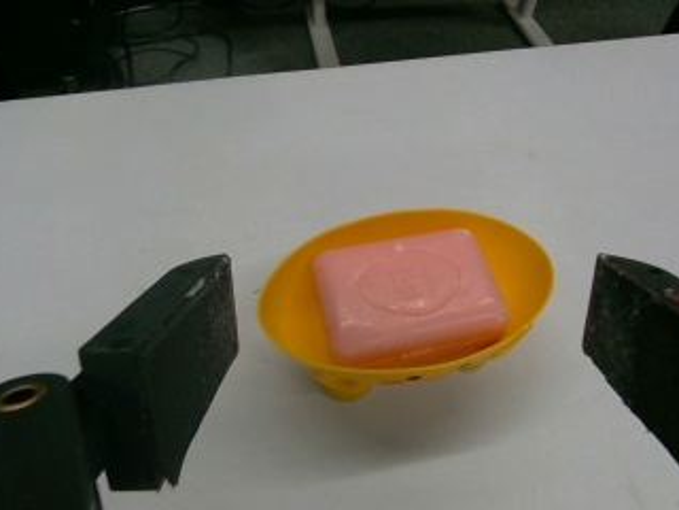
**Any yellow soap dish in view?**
Yep.

